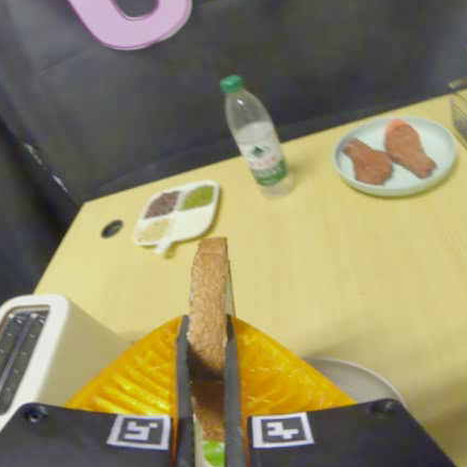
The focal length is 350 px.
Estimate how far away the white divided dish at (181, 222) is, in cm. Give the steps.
Physical size ≈ 17.6 cm
Opposite edges: (133, 235), (219, 195)
Apparent size = sqrt((219 - 133)^2 + (235 - 195)^2) = 95 px
Depth = focal length * physical size / apparent size = 350 * 17.6 / 95 = 64.8 cm
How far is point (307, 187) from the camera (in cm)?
58.5
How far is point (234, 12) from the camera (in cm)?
67.5
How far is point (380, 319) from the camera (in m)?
0.328
